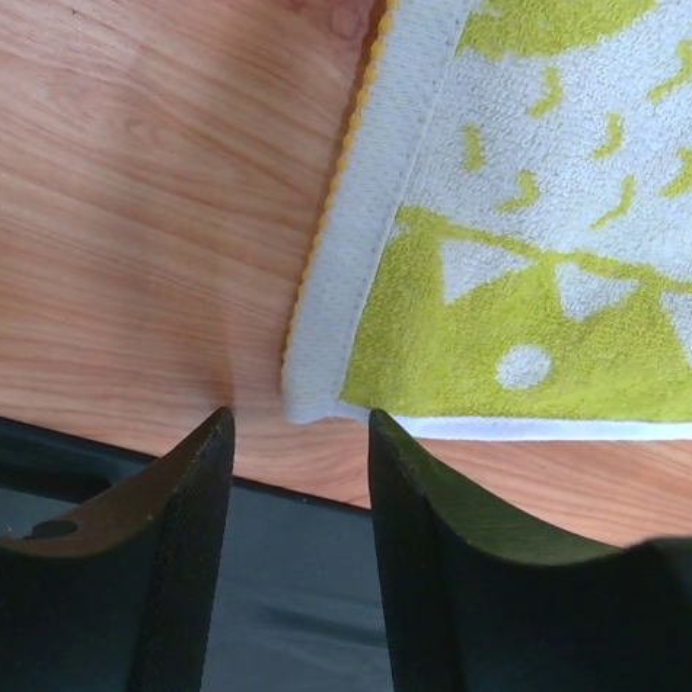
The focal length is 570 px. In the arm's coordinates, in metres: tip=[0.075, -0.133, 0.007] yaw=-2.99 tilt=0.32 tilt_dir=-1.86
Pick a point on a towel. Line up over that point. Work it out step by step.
Towel: pixel (533, 270)
Spot straight below the gripper: (296, 419)
Gap right in the picture ≈ 0.058 m
Gap up in the picture ≈ 0.041 m
Picture right, in the arm's axes = (cos(yaw), sin(yaw)) = (cos(-2.99), sin(-2.99)) = (-0.989, -0.151)
Picture up, in the arm's axes = (-sin(yaw), cos(yaw)) = (0.151, -0.989)
Move = gap right · picture right + gap up · picture up = 0.058 · (-0.989, -0.151) + 0.041 · (0.151, -0.989) = (-0.051, -0.049) m
Goal = tip + move = (0.075, -0.133) + (-0.051, -0.049) = (0.024, -0.182) m
Length of the move = √((-0.051)² + (-0.049)²) = 0.071 m
Lined up already (within 0.02 m)? 0.071 ≥ 0.02, so no
